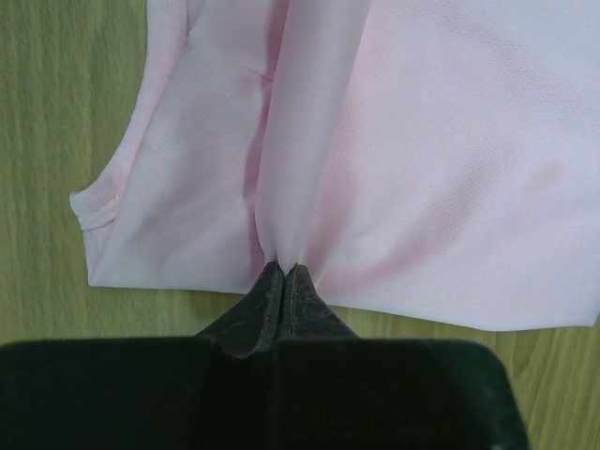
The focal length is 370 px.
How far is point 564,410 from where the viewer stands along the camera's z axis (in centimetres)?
21.8

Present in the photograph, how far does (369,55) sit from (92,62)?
0.103 metres

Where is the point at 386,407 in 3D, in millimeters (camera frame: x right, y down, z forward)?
(7, 14, 30)

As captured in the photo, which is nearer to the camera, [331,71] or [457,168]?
[331,71]

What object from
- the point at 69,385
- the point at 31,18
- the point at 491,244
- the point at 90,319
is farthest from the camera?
the point at 491,244

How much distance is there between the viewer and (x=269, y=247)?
146 millimetres

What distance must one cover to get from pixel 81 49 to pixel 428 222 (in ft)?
0.497

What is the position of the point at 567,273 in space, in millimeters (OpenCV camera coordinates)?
(136, 22, 187)

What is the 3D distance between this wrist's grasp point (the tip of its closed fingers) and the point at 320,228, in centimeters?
2.2

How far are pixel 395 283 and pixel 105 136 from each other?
0.134 meters

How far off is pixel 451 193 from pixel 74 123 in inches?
6.04

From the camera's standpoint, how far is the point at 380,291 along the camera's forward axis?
168mm

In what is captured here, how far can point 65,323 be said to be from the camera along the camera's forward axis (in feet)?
0.488

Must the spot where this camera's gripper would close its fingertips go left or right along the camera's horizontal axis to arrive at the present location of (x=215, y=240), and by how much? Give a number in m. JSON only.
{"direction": "left", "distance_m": 0.030}

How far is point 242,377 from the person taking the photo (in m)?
0.046

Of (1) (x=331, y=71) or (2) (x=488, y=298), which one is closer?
(1) (x=331, y=71)

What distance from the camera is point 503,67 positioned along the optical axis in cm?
15.3

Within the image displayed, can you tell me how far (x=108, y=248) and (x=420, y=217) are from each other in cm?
13.0

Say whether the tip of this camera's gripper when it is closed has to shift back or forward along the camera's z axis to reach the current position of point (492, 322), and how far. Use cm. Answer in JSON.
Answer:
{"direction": "forward", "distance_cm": 3.8}

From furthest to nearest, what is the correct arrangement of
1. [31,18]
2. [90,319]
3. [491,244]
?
[491,244]
[90,319]
[31,18]

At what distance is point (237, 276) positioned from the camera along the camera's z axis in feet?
0.510

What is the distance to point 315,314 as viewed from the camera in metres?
0.090

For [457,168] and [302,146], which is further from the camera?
[457,168]

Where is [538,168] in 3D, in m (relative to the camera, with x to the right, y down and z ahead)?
(0.108, -0.028, 0.166)

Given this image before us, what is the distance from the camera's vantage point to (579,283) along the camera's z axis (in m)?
0.191

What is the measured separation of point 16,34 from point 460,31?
16.3 centimetres

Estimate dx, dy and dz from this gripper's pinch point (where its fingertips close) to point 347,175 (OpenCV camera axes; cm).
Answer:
(2.4, -3.9, 0.2)
